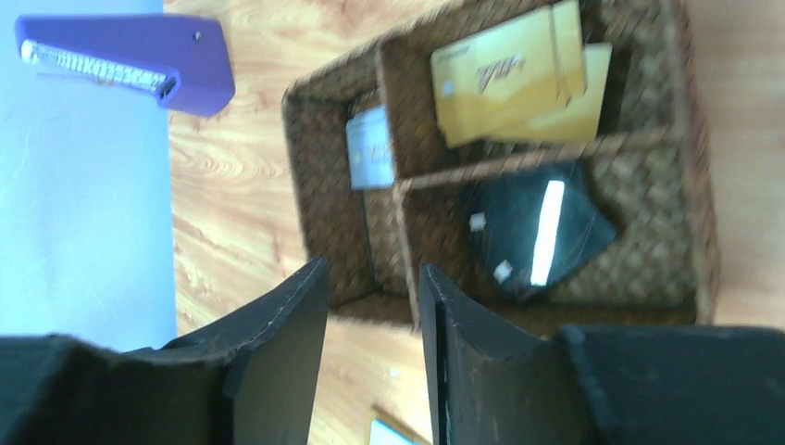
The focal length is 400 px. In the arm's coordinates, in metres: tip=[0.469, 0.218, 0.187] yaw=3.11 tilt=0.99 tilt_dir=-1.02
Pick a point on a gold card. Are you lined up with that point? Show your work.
Gold card: at (494, 69)
Spot straight below the gripper: (529, 227)
Offset right in the image ≈ -0.020 m
Offset up in the image ≈ 0.103 m
Image right, in the arm's axes = (cos(yaw), sin(yaw)) = (cos(3.11), sin(3.11)) = (-1.000, 0.032)
Image up, in the arm's axes = (-sin(yaw), cos(yaw)) = (-0.032, -1.000)
Move = offset right × image right + offset up × image up = -0.020 × (-1.000, 0.032) + 0.103 × (-0.032, -1.000) = (0.017, -0.104) m
Target = tip + move = (0.469, 0.218) + (0.017, -0.104) = (0.486, 0.114) m
Length of the move = √(0.017² + (-0.104)²) = 0.105 m
Lined up (within 0.02 m)? 0.105 ≥ 0.02, so no
